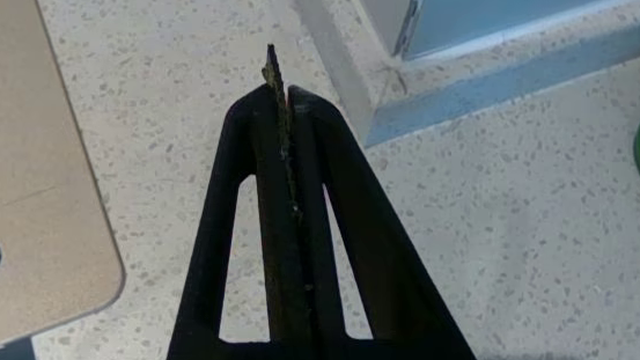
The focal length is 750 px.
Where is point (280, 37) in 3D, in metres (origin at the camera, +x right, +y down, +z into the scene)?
(-0.021, -0.074, 0.382)

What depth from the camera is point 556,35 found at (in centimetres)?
34.7

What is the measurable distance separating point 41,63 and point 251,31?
10.9 cm

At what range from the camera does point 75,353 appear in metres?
0.316

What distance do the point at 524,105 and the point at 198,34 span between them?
0.167 metres

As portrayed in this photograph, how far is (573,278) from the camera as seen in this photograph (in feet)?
1.153

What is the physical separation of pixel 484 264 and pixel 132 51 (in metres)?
0.199

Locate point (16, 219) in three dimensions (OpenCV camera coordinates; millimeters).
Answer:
(-141, 18, 331)

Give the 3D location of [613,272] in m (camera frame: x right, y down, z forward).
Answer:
(0.128, 0.040, 0.355)

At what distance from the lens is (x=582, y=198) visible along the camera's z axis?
36.7 centimetres

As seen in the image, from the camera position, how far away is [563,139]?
0.377 meters

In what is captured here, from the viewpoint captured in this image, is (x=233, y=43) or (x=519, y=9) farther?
(x=233, y=43)

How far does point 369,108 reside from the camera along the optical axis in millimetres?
339

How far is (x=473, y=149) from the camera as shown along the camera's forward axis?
0.372m

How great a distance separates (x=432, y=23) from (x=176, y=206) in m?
0.140

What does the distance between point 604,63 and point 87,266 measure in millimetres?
268

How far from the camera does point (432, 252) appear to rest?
1.147 ft

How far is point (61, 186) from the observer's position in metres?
0.340

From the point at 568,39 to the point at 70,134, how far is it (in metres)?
0.235
